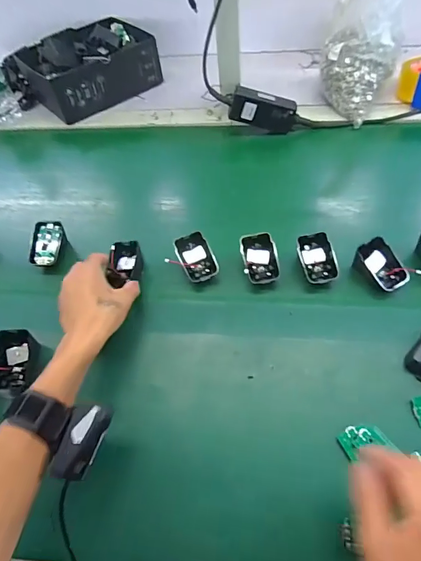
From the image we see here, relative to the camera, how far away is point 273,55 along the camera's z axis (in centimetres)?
84.5

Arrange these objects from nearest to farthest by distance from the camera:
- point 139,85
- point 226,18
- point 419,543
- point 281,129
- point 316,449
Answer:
point 419,543 < point 316,449 < point 226,18 < point 281,129 < point 139,85

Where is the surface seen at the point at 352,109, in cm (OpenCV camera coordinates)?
(25.8, -31.0, 69.1)

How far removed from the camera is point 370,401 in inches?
16.14

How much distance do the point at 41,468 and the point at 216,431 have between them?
0.175 meters

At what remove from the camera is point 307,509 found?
0.367m

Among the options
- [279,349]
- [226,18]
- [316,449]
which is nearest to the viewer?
[316,449]

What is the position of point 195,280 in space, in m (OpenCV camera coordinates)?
(-0.020, 0.001, 0.509)

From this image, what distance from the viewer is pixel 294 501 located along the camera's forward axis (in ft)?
1.226

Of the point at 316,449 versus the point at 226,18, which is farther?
the point at 226,18

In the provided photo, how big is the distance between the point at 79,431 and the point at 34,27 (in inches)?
64.83

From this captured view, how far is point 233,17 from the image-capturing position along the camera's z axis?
1.993 feet

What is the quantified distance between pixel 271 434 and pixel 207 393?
0.083 metres

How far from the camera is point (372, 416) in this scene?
0.401 meters

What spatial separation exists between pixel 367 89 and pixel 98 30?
575 mm

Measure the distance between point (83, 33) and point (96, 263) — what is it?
0.642m

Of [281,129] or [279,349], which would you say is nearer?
[279,349]

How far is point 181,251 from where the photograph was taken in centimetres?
52.2

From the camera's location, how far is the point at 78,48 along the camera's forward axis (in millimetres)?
803

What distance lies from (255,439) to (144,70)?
0.748 m

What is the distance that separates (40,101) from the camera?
0.837 metres

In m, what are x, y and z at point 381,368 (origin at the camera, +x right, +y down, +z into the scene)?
(0.198, 0.102, 0.432)

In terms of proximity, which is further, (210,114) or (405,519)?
(210,114)
